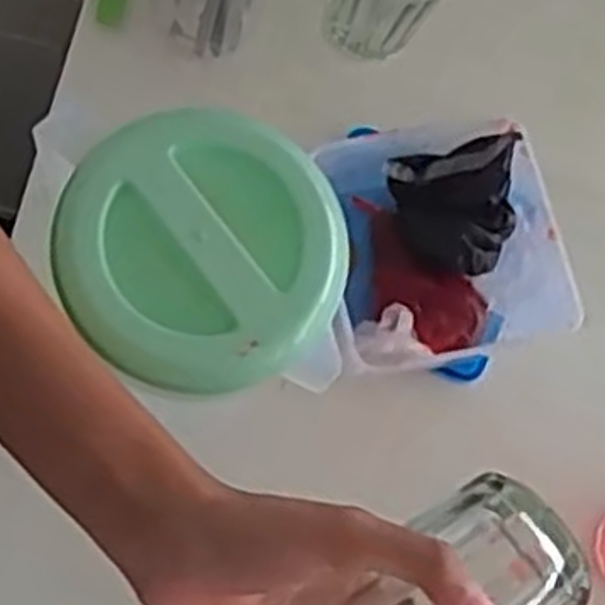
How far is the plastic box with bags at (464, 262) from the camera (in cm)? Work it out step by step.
Edges: (339, 307), (582, 307)
Real size ~ 14.9 cm
Size in pixels = 582 - 339 = 243 px
Focal length ~ 1050 px
Distance = focal length * real size / size in pixels = 1050 * 14.9 / 243 = 64.4 cm
